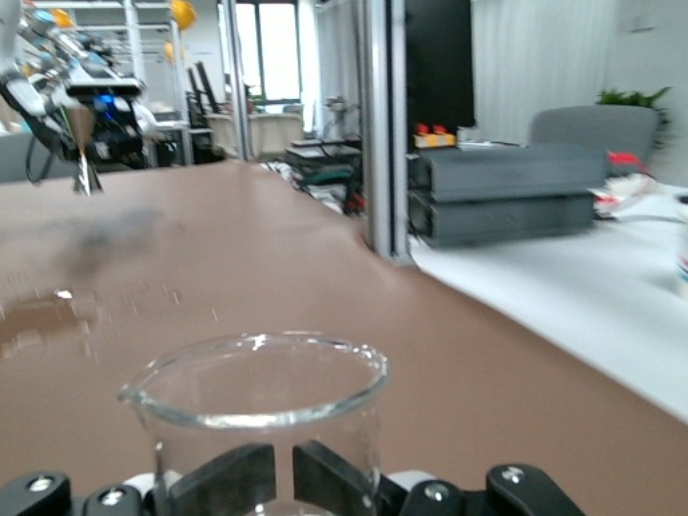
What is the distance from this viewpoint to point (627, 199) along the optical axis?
0.805 metres

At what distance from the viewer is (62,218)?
3.235 ft

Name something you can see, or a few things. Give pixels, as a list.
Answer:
- small spout [135,395]

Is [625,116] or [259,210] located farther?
[625,116]

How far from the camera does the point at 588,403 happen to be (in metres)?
0.346

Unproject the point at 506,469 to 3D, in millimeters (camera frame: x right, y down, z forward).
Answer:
(33, 43, 107)

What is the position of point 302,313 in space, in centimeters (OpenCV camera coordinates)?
(-4.1, 5.4, 50.3)

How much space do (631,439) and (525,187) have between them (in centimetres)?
46.0

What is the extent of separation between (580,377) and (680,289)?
23.5 centimetres

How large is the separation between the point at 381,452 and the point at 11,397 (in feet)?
0.924

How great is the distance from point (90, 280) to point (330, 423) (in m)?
0.611

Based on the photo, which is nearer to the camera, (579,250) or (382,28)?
(382,28)

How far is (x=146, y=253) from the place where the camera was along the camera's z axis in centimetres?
73.1

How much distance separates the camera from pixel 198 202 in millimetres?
1067

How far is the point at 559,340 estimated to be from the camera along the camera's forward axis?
17.87 inches

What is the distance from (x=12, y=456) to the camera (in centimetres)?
31.3

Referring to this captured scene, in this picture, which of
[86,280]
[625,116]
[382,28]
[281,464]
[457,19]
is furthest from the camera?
[625,116]

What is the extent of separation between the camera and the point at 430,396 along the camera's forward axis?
0.360 m
